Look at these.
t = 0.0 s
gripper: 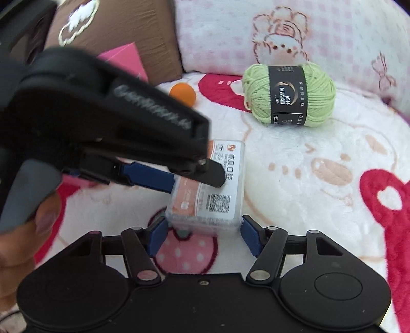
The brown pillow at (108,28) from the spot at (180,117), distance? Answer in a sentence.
The Euclidean distance from the brown pillow at (108,28) to the spot at (180,117) measures 368mm.
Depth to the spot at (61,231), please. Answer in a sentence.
From the lens, the spot at (61,231) is about 180mm away.
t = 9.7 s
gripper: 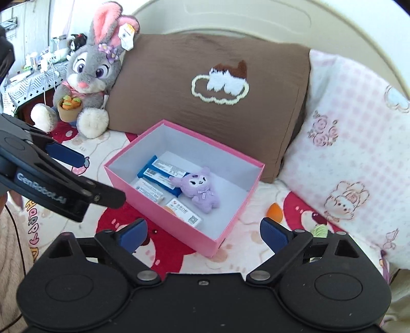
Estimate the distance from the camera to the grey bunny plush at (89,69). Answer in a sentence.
The camera is separated from the grey bunny plush at (89,69) by 458mm.
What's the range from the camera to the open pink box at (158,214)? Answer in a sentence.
The distance from the camera to the open pink box at (158,214) is 348mm.
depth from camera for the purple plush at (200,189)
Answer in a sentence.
The distance from the camera to the purple plush at (200,189) is 432mm.
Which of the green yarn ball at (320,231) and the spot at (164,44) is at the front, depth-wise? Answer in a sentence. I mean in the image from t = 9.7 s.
Measured from the camera, the closer of the green yarn ball at (320,231) and the spot at (164,44) is the green yarn ball at (320,231).
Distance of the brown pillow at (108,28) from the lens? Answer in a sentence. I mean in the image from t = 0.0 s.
The brown pillow at (108,28) sits 252mm from the camera.
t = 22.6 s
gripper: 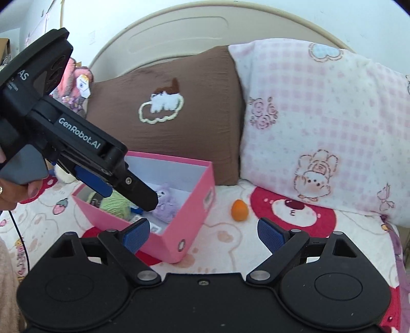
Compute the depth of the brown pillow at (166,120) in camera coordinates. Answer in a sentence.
The distance from the camera to the brown pillow at (166,120) is 474mm.
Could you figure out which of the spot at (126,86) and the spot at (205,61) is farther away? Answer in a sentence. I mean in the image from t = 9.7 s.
Between the spot at (126,86) and the spot at (205,61), the more distant from the lens is the spot at (126,86).
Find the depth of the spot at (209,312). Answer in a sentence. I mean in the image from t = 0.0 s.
Looking through the camera, the spot at (209,312) is about 42mm away.
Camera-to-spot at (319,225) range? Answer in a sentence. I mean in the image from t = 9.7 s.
The spot at (319,225) sits 360mm from the camera.
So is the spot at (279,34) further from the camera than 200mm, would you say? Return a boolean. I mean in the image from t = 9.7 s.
true
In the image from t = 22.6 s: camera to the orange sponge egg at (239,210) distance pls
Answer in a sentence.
The distance from the camera to the orange sponge egg at (239,210) is 406mm.
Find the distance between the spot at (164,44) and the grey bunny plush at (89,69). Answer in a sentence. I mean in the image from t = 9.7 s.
Going straight from the spot at (164,44) to the grey bunny plush at (89,69) covers 253mm.
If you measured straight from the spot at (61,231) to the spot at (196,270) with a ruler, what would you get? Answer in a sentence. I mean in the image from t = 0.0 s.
Between the spot at (61,231) and the spot at (196,270), the distance is 174mm.
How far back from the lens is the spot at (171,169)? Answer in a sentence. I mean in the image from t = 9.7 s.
Looking through the camera, the spot at (171,169) is about 490mm away.
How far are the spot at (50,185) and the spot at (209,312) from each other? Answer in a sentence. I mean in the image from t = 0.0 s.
The estimated distance from the spot at (209,312) to the spot at (50,185) is 83mm.
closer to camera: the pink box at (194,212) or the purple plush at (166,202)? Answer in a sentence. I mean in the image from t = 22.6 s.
Of the pink box at (194,212) and the purple plush at (166,202), nearest the camera position is the pink box.
